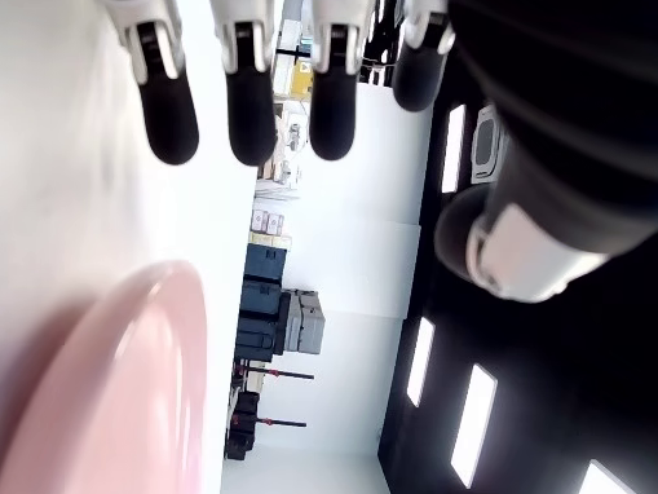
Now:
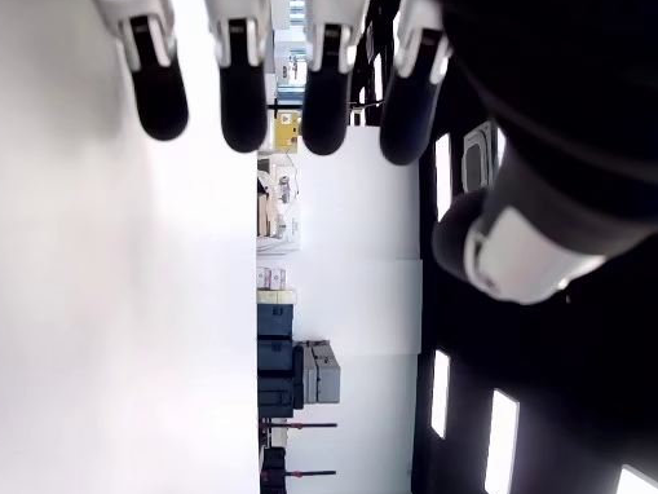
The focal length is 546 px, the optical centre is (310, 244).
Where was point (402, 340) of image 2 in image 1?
[390, 303]
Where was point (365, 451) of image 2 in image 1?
[337, 409]
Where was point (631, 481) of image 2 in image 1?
[597, 477]
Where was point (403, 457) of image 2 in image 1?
[375, 420]
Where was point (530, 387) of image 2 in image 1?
[511, 368]
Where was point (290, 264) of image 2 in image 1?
[289, 211]
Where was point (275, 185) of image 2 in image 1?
[286, 131]
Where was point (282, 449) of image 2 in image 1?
[256, 394]
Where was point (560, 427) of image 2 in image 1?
[534, 412]
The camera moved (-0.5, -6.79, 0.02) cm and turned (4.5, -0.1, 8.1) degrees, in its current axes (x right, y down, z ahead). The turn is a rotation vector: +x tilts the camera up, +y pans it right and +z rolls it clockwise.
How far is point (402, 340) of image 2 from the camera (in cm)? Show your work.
In image 1: (390, 303)
Lens distortion: small
Corrected for the turn = (390, 303) rotated by (-4.5, 0.1, -8.1) degrees = (402, 335)
Parallax in y = 335 - 340 = -5 px, too small to triangulate
Depth ≈ 469.1 cm
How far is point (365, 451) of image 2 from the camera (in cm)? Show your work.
In image 1: (337, 409)
Lens distortion: too large to triangulate
Depth ≈ 475.5 cm
